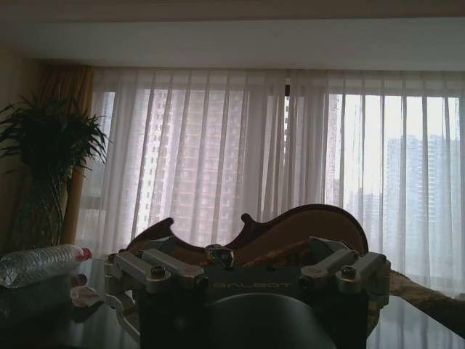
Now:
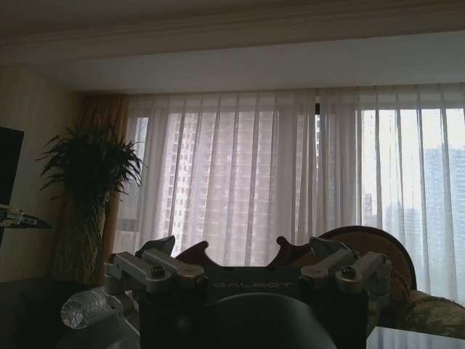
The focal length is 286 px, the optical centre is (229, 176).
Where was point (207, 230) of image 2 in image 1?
[174, 209]
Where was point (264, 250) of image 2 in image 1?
[231, 228]
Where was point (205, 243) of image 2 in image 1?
[171, 220]
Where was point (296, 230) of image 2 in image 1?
[261, 208]
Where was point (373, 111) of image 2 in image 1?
[341, 95]
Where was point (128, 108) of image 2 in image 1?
[94, 81]
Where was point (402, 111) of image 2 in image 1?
[367, 97]
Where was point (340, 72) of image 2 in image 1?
[310, 53]
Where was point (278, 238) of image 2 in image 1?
[243, 215]
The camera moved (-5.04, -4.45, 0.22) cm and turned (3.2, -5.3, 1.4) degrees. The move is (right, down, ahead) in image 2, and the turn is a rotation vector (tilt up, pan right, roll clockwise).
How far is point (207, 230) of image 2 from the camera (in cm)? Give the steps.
Same point in image 1: (174, 209)
Lens distortion: small
Without the rotation = (174, 209) rotated by (-3.2, 5.3, -1.4) degrees = (202, 226)
Disparity in x = 202 - 207 = -5 px, too small to triangulate
Estimated depth ≈ 266.2 cm
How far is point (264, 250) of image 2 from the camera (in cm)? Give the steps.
Same point in image 1: (231, 228)
Lens distortion: small
Without the rotation = (231, 228) rotated by (-3.2, 5.3, -1.4) degrees = (259, 245)
Disparity in x = 259 - 264 = -5 px, too small to triangulate
Estimated depth ≈ 251.2 cm
